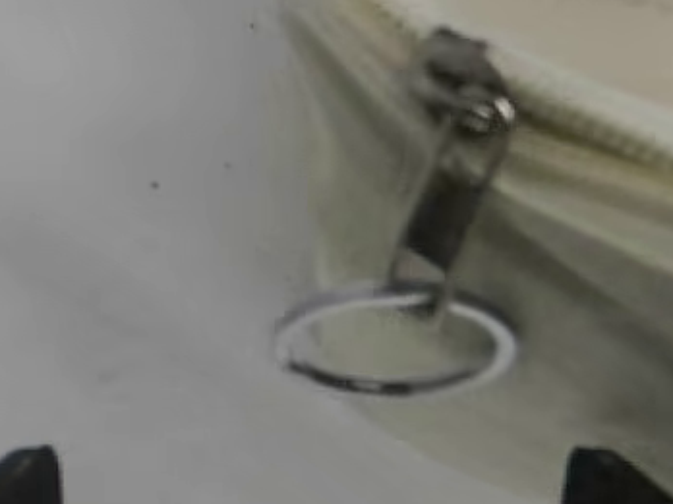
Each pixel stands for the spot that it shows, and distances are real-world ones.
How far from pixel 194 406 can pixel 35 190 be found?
7.4 cm

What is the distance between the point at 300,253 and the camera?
0.228 metres

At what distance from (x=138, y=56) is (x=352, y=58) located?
185 millimetres

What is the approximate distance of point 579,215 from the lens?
82 mm

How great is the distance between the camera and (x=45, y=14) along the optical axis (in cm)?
26.9

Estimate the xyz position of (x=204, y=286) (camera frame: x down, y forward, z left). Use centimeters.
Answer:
(0.8, 22.2, 3.1)

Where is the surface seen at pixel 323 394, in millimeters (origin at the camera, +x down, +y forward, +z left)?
(32, 210, 3)

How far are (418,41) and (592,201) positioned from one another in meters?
0.020

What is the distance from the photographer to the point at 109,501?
0.197m

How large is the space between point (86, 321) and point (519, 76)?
0.163m

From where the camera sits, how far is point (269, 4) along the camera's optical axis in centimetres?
26.8

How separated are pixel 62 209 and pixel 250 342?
6.2cm

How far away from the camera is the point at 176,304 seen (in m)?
0.220

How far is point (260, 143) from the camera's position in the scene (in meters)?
0.244

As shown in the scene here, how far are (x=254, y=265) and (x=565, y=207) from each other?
0.149m

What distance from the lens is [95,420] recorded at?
0.206 metres

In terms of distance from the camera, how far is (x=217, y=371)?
0.691ft

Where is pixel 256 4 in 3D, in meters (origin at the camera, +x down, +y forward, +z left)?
(-0.070, 0.268, 0.023)
